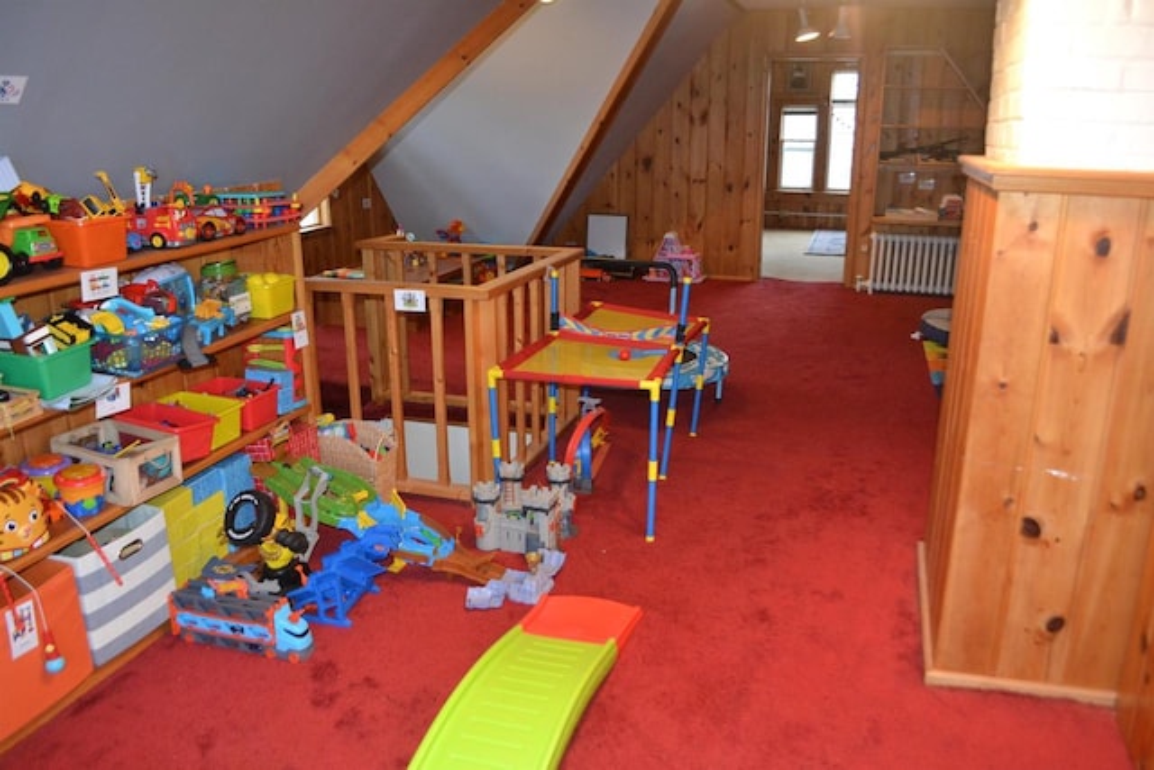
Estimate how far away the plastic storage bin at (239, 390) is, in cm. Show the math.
Edge pixels: (190, 389), (278, 404)
Actual size ≈ 33.4 cm
Size in pixels = sqrt((278 - 190)^2 + (404 - 389)^2) = 89 px
Focal length ≈ 910 px
Distance = focal length * actual size / size in pixels = 910 * 33.4 / 89 = 341.5 cm
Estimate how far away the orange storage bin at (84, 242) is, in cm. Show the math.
Edge pixels: (50, 230), (127, 230)
Actual size ≈ 22.2 cm
Size in pixels = 127 - 50 = 77 px
Distance = focal length * actual size / size in pixels = 910 * 22.2 / 77 = 262.4 cm
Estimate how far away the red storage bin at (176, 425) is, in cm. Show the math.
Edge pixels: (136, 405), (209, 454)
Actual size ≈ 29.3 cm
Size in pixels = sqrt((209 - 136)^2 + (454 - 405)^2) = 88 px
Distance = focal length * actual size / size in pixels = 910 * 29.3 / 88 = 303.0 cm
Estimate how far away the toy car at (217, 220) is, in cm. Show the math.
Edge pixels: (195, 222), (245, 222)
Actual size ≈ 17.2 cm
Size in pixels = 245 - 195 = 50 px
Distance = focal length * actual size / size in pixels = 910 * 17.2 / 50 = 313.0 cm
